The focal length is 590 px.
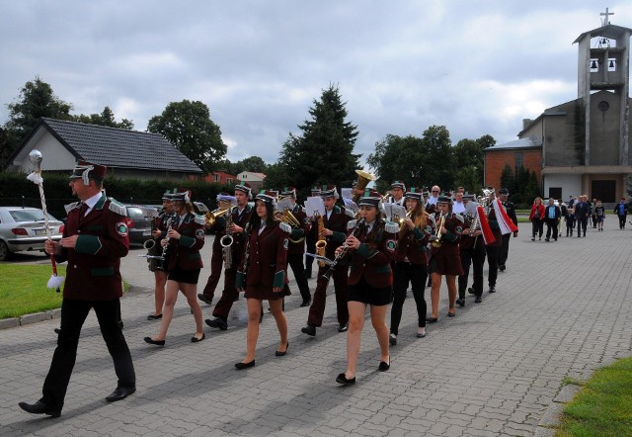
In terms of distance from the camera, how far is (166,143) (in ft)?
133

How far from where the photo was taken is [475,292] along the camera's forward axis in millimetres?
11148

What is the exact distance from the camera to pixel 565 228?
35.6m

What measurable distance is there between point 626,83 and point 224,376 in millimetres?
70817

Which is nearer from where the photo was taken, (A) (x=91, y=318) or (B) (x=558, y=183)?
(A) (x=91, y=318)

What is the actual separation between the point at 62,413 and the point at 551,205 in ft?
82.0

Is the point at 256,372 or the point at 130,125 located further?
the point at 130,125

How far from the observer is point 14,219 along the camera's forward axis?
18.0 m

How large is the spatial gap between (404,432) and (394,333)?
10.1 feet

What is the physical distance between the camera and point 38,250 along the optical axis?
20.2 meters

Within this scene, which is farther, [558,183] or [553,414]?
[558,183]

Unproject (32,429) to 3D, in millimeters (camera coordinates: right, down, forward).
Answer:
(-2368, 1758, 4922)

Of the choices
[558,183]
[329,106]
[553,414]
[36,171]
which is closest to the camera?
[553,414]

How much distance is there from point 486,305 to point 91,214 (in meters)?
7.58

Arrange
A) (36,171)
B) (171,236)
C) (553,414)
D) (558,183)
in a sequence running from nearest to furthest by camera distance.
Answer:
(553,414) < (36,171) < (171,236) < (558,183)

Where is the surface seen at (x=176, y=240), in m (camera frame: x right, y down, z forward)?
(-1.84, 0.29, 7.79)

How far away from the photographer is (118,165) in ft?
114

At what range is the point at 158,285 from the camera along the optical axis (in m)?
9.26

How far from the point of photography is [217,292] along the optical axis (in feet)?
40.9

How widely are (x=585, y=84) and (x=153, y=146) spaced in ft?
170

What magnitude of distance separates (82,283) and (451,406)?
354 cm

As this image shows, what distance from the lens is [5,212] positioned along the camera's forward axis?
719 inches

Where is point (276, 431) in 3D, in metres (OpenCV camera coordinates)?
(-0.33, 1.76, 4.88)
